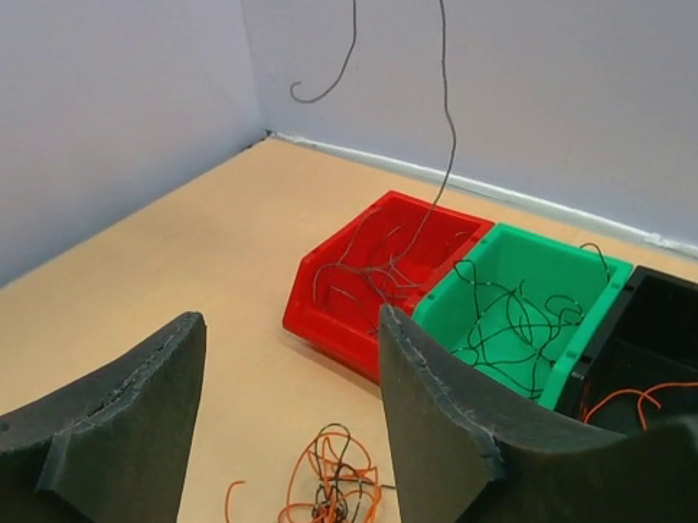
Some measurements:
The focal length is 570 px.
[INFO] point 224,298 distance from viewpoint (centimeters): 60.6
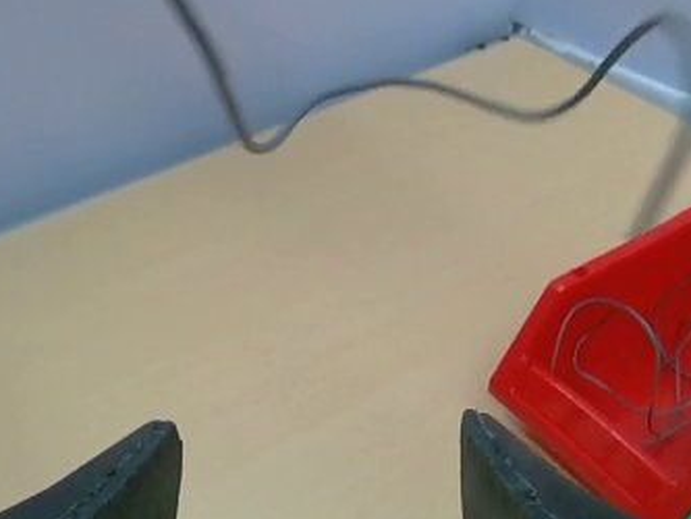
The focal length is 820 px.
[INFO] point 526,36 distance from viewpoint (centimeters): 83.7
